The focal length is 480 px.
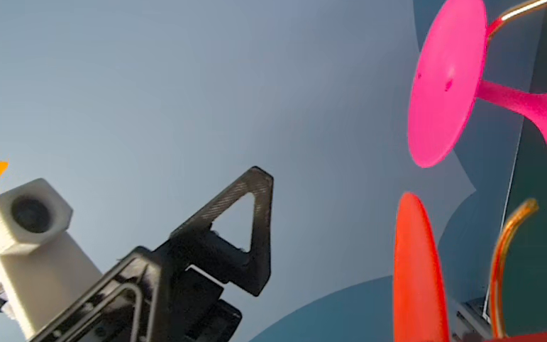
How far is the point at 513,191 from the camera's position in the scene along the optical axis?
627 mm

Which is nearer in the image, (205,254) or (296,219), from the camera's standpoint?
(205,254)

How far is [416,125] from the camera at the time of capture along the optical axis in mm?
219

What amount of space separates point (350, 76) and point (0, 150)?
39.4cm

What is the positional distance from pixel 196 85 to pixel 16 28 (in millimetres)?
186

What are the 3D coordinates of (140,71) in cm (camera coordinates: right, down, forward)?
(-14.8, -11.6, 64.6)

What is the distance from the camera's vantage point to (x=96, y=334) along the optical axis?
26.6cm

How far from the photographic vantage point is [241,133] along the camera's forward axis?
667 mm

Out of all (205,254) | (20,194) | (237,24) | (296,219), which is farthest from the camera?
(296,219)

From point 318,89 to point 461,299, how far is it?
0.381 metres

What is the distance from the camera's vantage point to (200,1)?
63.5cm

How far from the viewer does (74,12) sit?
63.1 cm

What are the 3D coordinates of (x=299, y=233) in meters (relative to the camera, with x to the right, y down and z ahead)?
(0.041, 0.077, 0.696)

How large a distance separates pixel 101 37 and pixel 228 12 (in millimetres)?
140

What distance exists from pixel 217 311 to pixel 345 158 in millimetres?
372

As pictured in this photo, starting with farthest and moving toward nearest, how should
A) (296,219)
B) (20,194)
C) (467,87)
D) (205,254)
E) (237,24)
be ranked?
(296,219) > (237,24) > (205,254) > (20,194) > (467,87)

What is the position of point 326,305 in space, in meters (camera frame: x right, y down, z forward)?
(0.080, 0.174, 0.718)

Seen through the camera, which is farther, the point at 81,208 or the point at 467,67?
the point at 81,208

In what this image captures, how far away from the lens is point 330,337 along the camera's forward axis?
72.6cm

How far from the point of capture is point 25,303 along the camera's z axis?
0.982 feet

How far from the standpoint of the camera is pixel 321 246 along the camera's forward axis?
70.2 cm

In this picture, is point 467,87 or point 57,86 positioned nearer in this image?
point 467,87

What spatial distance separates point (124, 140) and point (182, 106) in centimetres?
7.2
